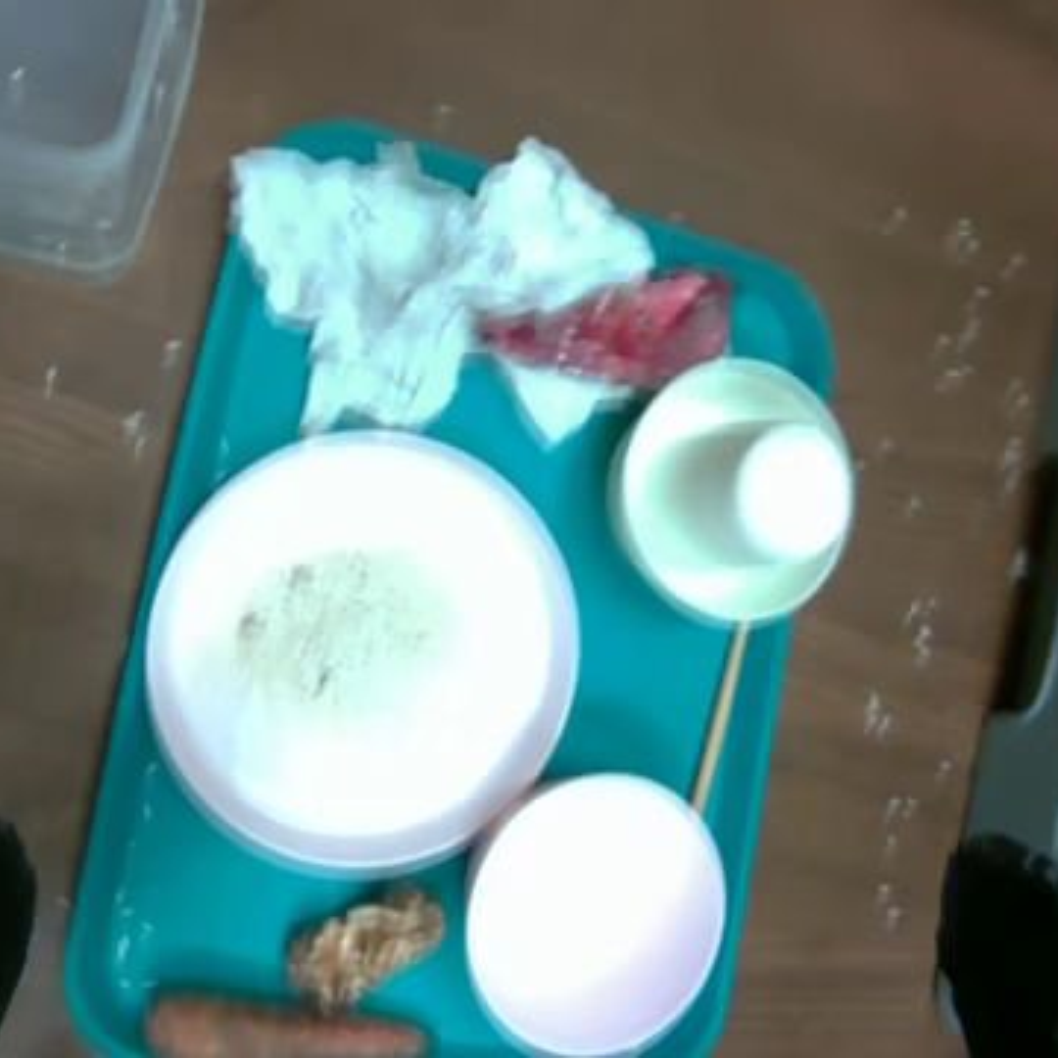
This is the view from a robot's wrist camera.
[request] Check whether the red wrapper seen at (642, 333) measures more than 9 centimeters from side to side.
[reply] no
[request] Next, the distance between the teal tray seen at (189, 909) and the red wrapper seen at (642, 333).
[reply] That's roughly 32.7 centimeters.
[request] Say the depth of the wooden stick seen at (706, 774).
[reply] Estimated at 47.4 centimeters.
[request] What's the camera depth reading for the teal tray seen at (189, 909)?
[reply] The camera is 40.4 centimeters from the teal tray seen at (189, 909).
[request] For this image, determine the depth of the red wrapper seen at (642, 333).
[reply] I'd say 45.3 centimeters.
